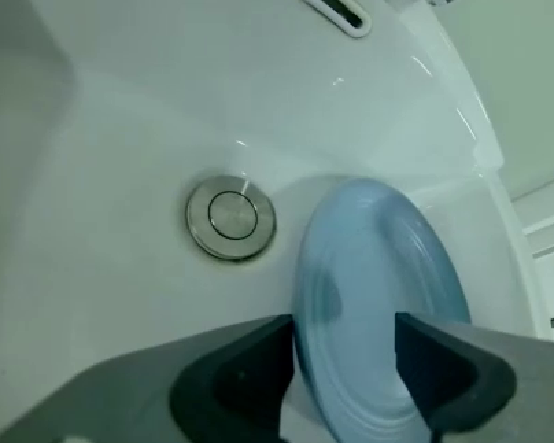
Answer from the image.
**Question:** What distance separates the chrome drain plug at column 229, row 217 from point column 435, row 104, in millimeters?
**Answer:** 201 millimeters

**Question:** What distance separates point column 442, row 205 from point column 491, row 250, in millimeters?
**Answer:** 93 millimeters

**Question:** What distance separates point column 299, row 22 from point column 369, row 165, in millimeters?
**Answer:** 145 millimeters

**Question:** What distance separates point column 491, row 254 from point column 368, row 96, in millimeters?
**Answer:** 243 millimeters

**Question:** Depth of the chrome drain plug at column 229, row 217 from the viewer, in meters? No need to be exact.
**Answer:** 0.15 meters

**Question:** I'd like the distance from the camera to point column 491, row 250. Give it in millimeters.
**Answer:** 167 millimeters

